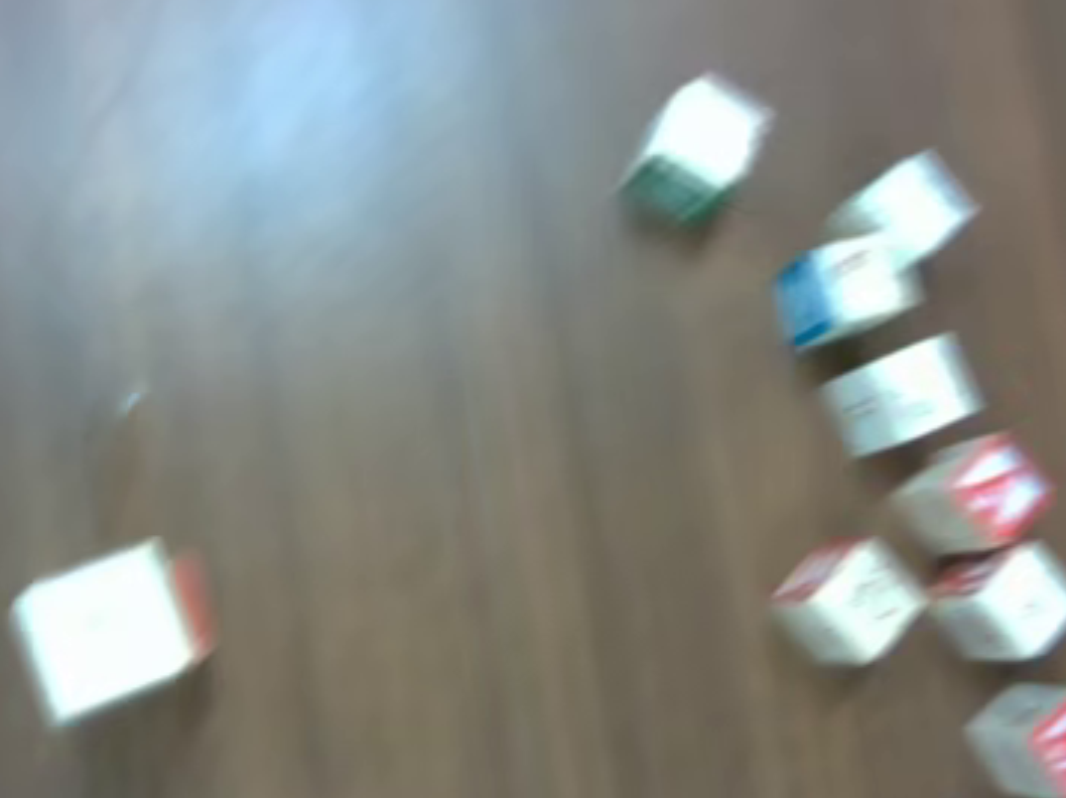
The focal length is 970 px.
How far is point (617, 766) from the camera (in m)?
0.326
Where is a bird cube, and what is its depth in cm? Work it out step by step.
Pixel: (850, 602)
Edges: (803, 646), (892, 557)
Apparent size = √((892 − 803)² + (646 − 557)²) = 126 px
Actual size ≈ 4.2 cm
Distance from the camera = focal length × actual size / apparent size = 970 × 4.2 / 126 = 32.3 cm
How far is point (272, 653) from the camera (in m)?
0.307
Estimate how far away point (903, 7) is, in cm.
39.2
